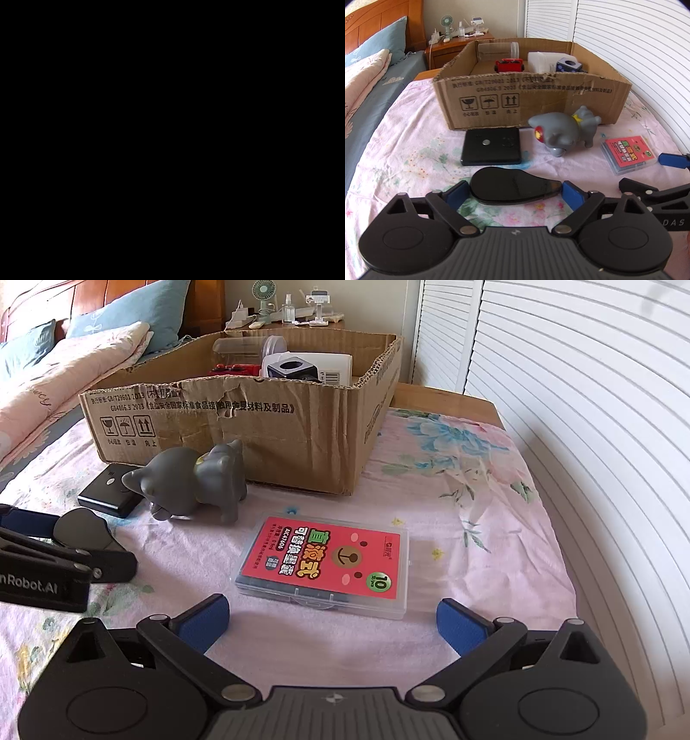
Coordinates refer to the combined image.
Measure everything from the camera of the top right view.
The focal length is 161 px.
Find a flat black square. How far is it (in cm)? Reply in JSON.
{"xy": [492, 146], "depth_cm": 17.9}
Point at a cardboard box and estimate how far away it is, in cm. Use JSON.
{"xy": [517, 103], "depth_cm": 18.1}
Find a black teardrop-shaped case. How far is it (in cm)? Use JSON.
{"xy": [515, 189], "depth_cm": 13.6}
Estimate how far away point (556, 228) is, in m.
0.061
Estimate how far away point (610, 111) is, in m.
0.192
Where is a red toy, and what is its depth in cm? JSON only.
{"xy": [510, 65], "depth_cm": 25.9}
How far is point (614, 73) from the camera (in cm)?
19.5
